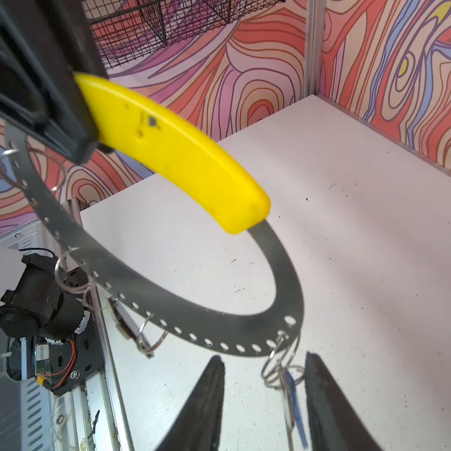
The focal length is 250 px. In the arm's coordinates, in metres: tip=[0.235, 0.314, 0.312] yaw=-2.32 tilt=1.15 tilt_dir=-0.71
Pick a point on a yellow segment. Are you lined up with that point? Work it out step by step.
Yellow segment: at (141, 129)
Where the gripper would land, going straight down: (280, 422)
Offset right in the picture ≈ -0.025 m
Offset up in the picture ≈ 0.043 m
Picture right, in the arm's axes = (cos(yaw), sin(yaw)) = (cos(-2.32), sin(-2.32)) = (-0.681, -0.732)
Picture up, in the arm's axes = (-sin(yaw), cos(yaw)) = (0.732, -0.681)
Move = offset right × picture right + offset up × picture up = -0.025 × (-0.681, -0.732) + 0.043 × (0.732, -0.681) = (0.049, -0.011) m
Target = tip + move = (0.235, 0.314) + (0.049, -0.011) = (0.284, 0.303) m
Distance to move = √(0.049² + (-0.011)²) = 0.050 m
Lined up (within 0.02 m)? 0.050 ≥ 0.02, so no
